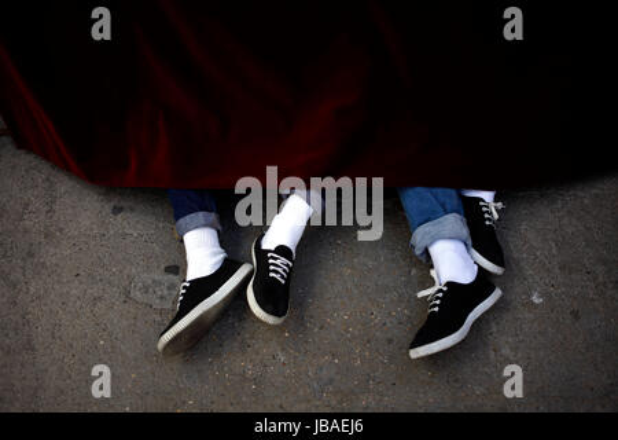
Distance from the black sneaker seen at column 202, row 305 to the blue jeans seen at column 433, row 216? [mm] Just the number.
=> 536
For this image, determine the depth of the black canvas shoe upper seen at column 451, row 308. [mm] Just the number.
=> 1057
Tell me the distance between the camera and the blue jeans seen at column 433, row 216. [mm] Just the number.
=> 1121
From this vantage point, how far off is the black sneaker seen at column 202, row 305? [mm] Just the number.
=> 1063
